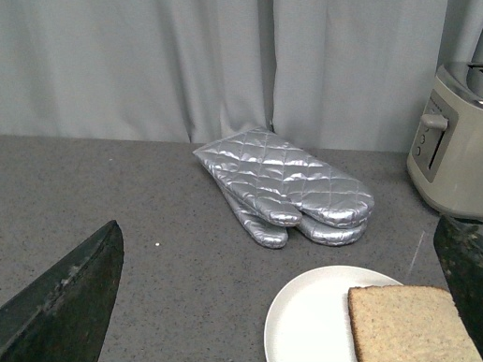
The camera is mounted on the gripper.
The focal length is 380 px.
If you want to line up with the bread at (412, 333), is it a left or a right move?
Right, no doubt.
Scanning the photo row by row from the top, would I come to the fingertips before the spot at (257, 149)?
No.
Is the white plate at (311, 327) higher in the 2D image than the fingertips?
No.
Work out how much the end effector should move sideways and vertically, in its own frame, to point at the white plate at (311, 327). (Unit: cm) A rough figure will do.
You'd move 7 cm to the right and 28 cm down.
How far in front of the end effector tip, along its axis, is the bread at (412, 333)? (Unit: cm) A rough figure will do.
About 16 cm, forward only.
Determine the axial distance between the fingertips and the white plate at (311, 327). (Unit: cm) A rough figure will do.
Something like 17 cm.
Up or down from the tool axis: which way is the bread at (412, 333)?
In the gripper's frame, the vertical direction toward the bread at (412, 333) is down.
